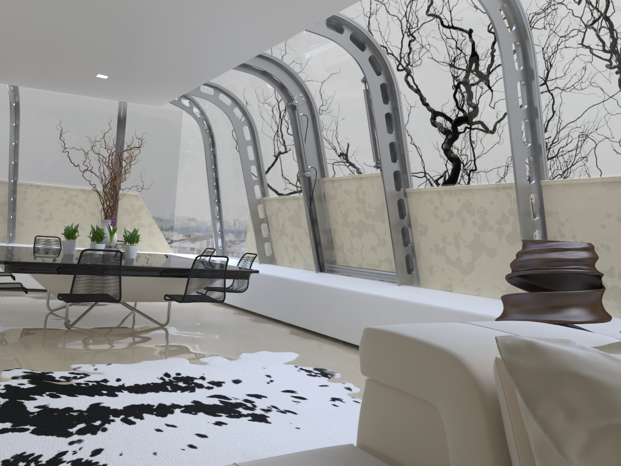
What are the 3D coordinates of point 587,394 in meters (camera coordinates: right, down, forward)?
(0.59, 0.34, 1.15)

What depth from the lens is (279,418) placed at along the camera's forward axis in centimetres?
330

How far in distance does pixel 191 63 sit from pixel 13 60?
6.96ft

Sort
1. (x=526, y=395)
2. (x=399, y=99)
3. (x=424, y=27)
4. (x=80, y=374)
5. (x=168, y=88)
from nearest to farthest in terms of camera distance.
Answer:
(x=526, y=395) → (x=80, y=374) → (x=424, y=27) → (x=399, y=99) → (x=168, y=88)

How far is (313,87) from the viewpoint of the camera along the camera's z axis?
6.48 meters

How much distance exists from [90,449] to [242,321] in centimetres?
448

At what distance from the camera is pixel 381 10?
4.82m

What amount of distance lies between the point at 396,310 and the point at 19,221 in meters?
6.64

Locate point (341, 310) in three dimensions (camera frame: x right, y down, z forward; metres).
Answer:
(0.35, 0.86, 5.98)

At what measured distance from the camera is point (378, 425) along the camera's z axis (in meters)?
1.70

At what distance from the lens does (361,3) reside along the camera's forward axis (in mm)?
4760

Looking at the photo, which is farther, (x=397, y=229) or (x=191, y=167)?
(x=191, y=167)

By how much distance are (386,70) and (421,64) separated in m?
0.45

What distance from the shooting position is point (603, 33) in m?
3.73

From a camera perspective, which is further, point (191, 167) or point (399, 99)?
point (191, 167)

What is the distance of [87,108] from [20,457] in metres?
7.12

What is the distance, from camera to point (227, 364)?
4.60m

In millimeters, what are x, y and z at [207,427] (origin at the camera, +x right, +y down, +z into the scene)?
(-588, 1105, 3057)

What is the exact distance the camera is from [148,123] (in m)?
8.91

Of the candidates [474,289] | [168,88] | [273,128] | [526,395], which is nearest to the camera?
[526,395]

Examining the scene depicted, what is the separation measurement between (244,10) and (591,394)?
3.93 meters

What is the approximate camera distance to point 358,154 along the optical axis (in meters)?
6.19

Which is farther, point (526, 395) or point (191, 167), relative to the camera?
point (191, 167)
